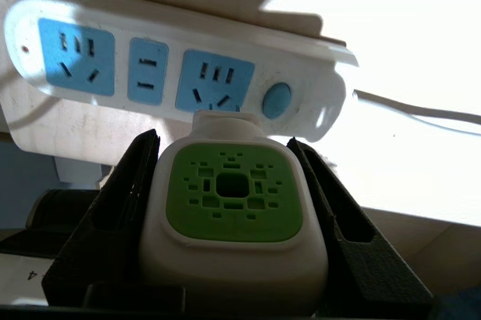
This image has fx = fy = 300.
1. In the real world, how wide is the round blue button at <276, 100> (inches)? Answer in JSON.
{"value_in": 0.8}
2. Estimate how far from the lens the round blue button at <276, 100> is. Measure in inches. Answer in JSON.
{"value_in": 6.8}
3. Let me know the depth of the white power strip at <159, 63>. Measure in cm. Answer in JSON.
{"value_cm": 16.3}
